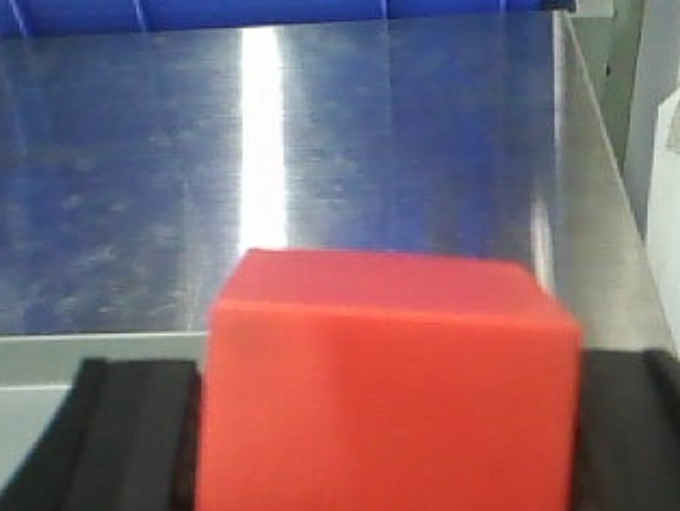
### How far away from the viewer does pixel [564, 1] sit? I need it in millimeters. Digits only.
610

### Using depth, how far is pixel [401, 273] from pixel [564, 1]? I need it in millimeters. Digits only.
534

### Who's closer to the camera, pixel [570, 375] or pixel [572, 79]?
pixel [570, 375]

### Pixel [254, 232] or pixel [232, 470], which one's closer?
pixel [232, 470]

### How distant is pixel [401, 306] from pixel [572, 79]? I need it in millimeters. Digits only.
456

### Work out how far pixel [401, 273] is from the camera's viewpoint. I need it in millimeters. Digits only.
113

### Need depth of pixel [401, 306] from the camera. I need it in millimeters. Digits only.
97

